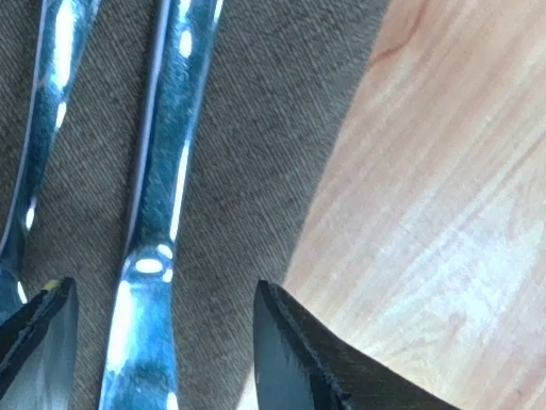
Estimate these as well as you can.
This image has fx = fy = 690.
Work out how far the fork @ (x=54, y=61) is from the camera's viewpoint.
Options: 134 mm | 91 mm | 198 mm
134 mm
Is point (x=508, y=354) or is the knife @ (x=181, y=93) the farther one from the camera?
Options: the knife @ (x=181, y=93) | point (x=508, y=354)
point (x=508, y=354)
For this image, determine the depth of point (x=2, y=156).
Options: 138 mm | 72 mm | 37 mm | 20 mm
138 mm
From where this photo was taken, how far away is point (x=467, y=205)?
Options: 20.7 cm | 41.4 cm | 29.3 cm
20.7 cm
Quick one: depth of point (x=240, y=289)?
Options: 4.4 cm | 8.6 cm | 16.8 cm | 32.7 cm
16.8 cm
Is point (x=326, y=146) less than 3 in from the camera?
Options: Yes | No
No
